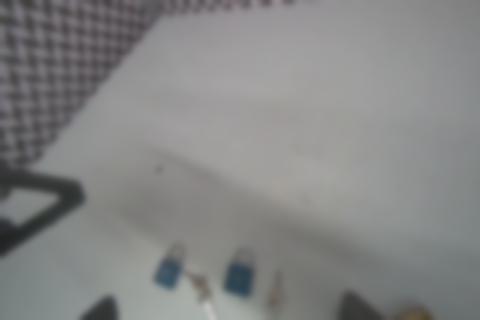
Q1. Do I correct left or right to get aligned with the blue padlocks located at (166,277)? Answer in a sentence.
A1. To bring the tool in line with the blue padlocks located at (166,277), nudge it left.

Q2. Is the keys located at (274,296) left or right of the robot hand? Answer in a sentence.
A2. Measured against the claw, the keys located at (274,296) lies right.

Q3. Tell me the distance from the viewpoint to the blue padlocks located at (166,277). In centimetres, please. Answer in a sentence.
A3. In this image, the depth of the blue padlocks located at (166,277) is roughly 23 centimeters.

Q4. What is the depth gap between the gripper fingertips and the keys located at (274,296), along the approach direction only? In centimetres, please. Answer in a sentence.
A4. Depth-wise, along the approach, the keys located at (274,296) lies in front of the fingers by 7 centimeters.

